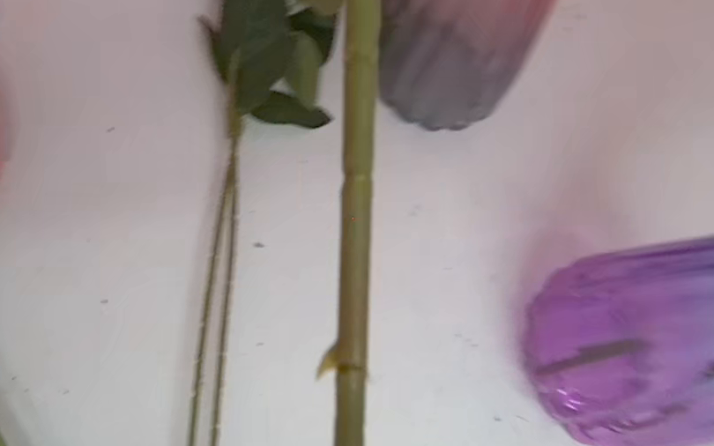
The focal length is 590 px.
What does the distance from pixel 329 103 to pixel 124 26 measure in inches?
5.62

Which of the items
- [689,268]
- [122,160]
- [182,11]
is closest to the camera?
[689,268]

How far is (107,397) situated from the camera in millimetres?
314

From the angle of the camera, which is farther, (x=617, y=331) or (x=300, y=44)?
(x=300, y=44)

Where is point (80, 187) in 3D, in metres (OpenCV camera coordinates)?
(-0.164, -0.020, 0.341)

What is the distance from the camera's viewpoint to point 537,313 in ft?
1.157

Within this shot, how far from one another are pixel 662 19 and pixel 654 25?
1.1 cm

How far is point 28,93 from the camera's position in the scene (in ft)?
1.148

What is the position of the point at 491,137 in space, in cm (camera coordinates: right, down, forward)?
(9.3, -5.7, 41.5)

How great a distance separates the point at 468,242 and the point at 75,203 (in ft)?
0.796

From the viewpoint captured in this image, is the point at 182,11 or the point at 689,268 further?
the point at 182,11

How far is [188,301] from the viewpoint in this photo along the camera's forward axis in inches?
13.28

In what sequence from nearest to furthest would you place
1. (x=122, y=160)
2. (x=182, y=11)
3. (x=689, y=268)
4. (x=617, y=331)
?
(x=689, y=268), (x=617, y=331), (x=122, y=160), (x=182, y=11)

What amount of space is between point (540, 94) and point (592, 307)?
17.7cm

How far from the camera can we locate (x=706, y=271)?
25.7cm

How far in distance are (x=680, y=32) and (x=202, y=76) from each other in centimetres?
38.0

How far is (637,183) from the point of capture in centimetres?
43.0

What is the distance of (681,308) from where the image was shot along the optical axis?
10.42 inches

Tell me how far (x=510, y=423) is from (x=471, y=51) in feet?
0.670

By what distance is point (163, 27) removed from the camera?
38.4 centimetres

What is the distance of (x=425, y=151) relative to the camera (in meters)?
0.400

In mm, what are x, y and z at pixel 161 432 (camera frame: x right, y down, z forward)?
(-105, 103, 316)

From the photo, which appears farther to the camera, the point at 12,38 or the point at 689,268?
the point at 12,38
